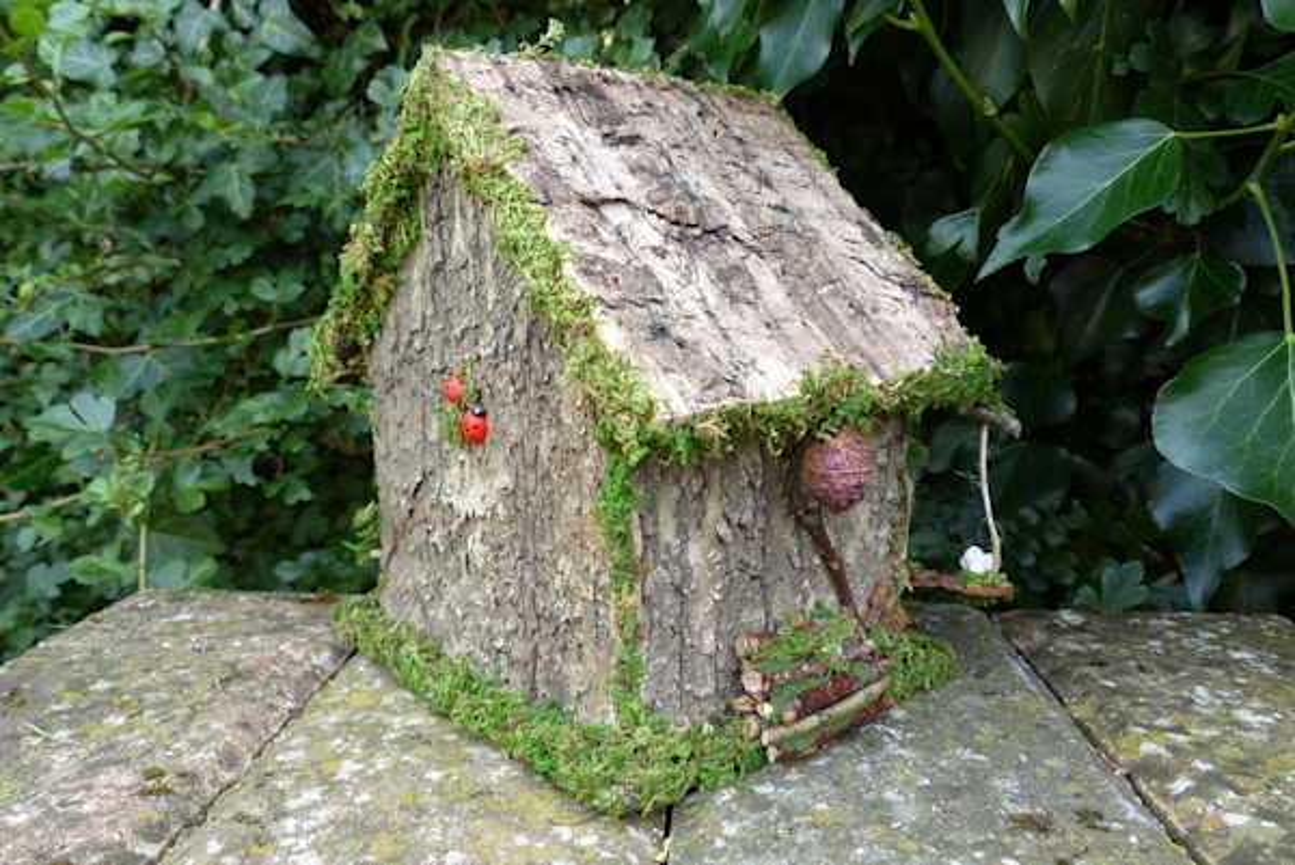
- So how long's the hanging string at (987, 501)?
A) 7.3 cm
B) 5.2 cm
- B
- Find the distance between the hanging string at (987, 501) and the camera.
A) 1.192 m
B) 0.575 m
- B
